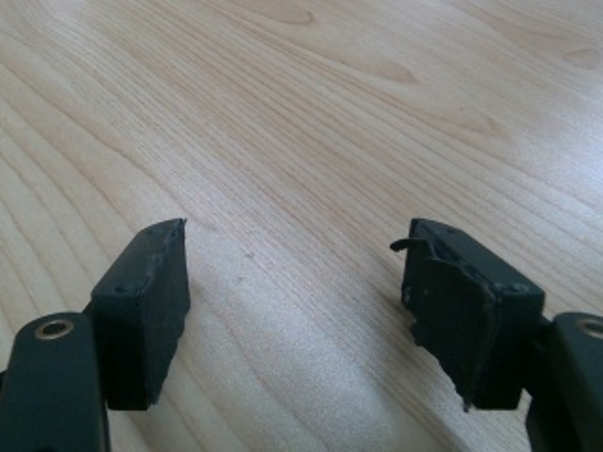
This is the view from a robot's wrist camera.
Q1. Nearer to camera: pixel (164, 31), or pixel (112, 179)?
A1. Pixel (112, 179).

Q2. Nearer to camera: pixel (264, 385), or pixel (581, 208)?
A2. Pixel (264, 385).

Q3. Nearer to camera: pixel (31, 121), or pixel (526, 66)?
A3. Pixel (31, 121).

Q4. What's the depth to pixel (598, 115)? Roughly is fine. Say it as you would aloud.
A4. Fifteen centimetres.

